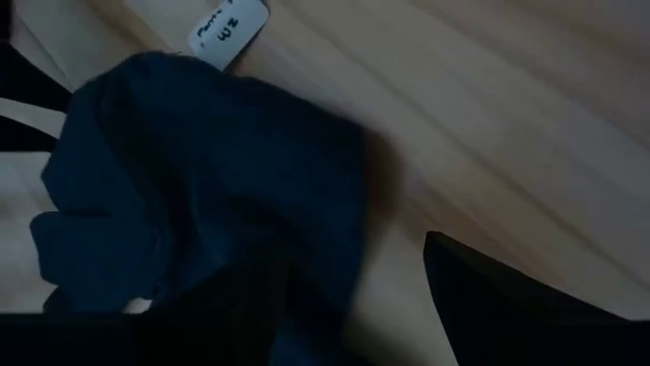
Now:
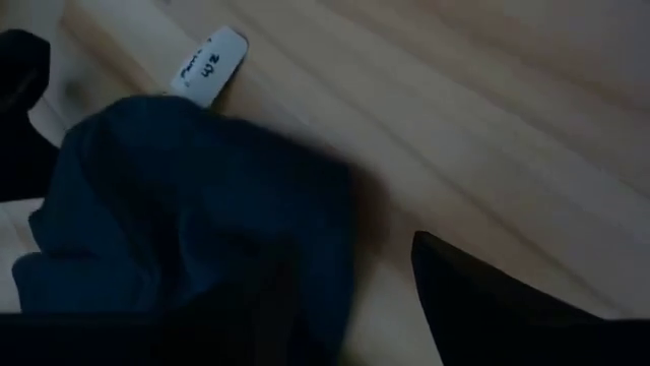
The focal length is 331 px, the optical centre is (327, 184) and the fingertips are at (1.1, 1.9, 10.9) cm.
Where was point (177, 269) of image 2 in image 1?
[191, 231]
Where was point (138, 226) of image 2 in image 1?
[153, 187]
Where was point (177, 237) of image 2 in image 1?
[191, 200]
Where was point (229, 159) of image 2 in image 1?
[244, 122]
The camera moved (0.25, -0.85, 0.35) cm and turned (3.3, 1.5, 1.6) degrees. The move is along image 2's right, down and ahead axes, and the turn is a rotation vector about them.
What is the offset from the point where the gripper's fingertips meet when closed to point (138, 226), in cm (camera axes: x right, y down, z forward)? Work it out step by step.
In image 1: (153, 187)
Lens distortion: small
With the camera's turn undone = (153, 187) rotated by (-3.3, -1.5, -1.6) degrees = (142, 211)
Disparity in y = 211 - 226 = -15 px
Pixels from centre = 211 - 184 = 27 px
Depth = (focal length × move down - pixels from centre × move ahead) / disparity = (331 × (-0.85) - 27 × 0.35) / (-15) = (-281.35 - 9.45) / (-15) = -290.8 / (-15) = 19.4 cm
Right of the camera = (x - centre x) × depth / focal length = (138 - 327) × 19.4 / 331 = -11.1 cm
Down from the camera = (y - centre y) × depth / focal length = (226 - 184) × 19.4 / 331 = 2.5 cm
Offset = (right, down, depth) - fingertips = (-11.1, 2.5, 19.4) - (1.1, 1.9, 10.9) = (-12.2, 0.6, 8.5) cm
Would the fingertips close on that exact spot? no
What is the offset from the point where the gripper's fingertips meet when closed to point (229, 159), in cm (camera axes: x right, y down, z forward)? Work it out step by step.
In image 1: (244, 122)
Lens distortion: small
With the camera's turn undone = (244, 122) rotated by (-3.3, -1.5, -1.6) degrees = (234, 144)
Disparity in y = 144 - 159 = -15 px
Pixels from centre = 144 - 184 = -40 px
Depth = (focal length × move down - pixels from centre × move ahead) / disparity = (331 × (-0.85) - (-40) × 0.35) / (-15) = (-281.35 - (-14)) / (-15) = -267.35 / (-15) = 17.8 cm
Right of the camera = (x - centre x) × depth / focal length = (229 - 327) × 17.8 / 331 = -5.3 cm
Down from the camera = (y - centre y) × depth / focal length = (159 - 184) × 17.8 / 331 = -1.3 cm
Offset = (right, down, depth) - fingertips = (-5.3, -1.3, 17.8) - (1.1, 1.9, 10.9) = (-6.4, -3.2, 6.9) cm
Would the fingertips close on that exact spot? no
